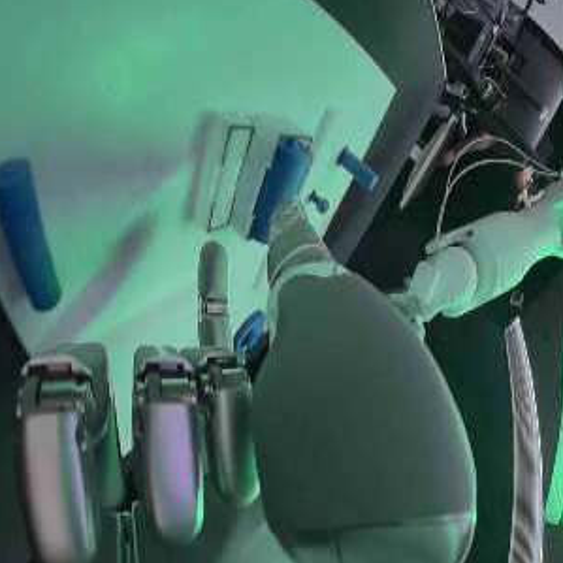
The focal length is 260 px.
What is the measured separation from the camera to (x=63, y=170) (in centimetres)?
7.2

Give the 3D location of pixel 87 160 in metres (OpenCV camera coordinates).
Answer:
(-0.075, -0.041, 0.079)

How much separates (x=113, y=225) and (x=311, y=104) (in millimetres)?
151

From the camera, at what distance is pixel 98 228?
99 mm

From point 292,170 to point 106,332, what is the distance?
0.141 m

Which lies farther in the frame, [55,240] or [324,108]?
[324,108]

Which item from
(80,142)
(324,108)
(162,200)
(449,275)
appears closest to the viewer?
(80,142)

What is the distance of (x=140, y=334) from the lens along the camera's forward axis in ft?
0.541

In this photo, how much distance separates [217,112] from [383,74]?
0.719 feet

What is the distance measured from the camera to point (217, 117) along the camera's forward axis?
12.3cm

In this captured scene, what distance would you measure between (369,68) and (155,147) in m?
0.213

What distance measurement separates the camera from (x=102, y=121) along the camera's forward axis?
77 mm

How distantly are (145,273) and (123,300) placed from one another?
19 mm

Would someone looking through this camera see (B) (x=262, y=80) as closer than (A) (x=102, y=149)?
No

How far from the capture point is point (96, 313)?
12.1 centimetres

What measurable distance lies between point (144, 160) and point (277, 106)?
0.296 ft

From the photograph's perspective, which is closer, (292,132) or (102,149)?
(102,149)

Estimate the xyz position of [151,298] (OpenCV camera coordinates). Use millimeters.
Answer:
(-87, 8, 157)

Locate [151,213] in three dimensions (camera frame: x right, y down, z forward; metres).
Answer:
(-0.068, -0.030, 0.122)

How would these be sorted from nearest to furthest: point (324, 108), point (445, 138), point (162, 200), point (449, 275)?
point (162, 200) < point (324, 108) < point (449, 275) < point (445, 138)

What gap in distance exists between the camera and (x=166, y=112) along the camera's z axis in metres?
0.098

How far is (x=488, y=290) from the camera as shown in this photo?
35.3cm

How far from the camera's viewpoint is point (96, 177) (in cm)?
8.7
